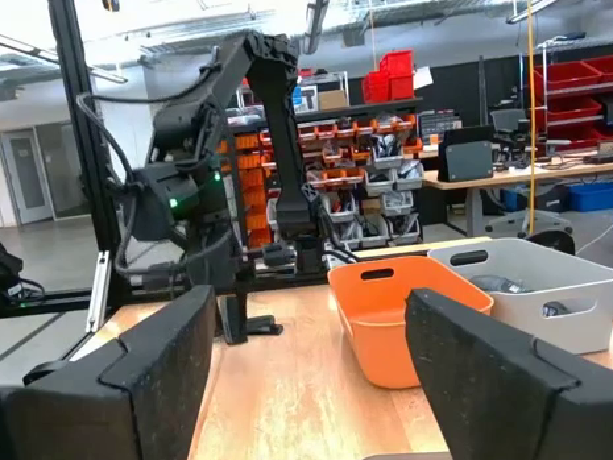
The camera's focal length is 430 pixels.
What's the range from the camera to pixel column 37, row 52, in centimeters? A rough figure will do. 417 centimeters or so.
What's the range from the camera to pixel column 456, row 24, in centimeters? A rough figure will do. Approximately 472 centimeters.
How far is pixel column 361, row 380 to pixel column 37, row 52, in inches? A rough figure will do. Close to 200 inches.
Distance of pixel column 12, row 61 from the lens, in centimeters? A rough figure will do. Around 430 centimeters.
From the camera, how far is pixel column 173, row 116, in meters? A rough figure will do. That's 0.45 meters.
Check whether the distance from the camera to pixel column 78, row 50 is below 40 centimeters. nope
